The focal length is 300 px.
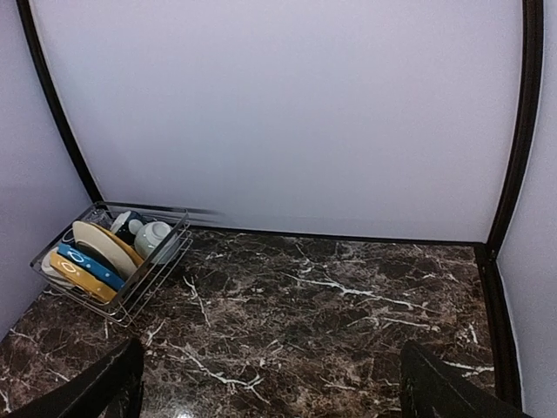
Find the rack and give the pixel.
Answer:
(139, 283)

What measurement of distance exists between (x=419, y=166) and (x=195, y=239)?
22.57 inches

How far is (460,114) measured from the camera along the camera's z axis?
45.3 centimetres

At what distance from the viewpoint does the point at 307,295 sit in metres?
0.558

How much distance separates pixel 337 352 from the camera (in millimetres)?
446

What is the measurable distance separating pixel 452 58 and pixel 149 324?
77.2 centimetres

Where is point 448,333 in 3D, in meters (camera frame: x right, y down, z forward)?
(0.304, 0.212, 0.416)

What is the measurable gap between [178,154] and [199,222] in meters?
0.213

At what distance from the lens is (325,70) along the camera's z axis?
1.629ft

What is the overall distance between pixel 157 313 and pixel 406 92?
0.656m

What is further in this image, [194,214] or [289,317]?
[194,214]

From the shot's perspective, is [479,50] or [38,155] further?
[38,155]

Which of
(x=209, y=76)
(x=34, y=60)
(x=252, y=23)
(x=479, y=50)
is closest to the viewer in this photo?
(x=479, y=50)

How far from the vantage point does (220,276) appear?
2.114 feet

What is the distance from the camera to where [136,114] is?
2.247 feet

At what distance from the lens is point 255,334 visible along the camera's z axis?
0.505m

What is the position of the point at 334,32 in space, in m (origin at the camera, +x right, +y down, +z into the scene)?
(0.112, -0.308, 0.449)

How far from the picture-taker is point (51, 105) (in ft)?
2.375
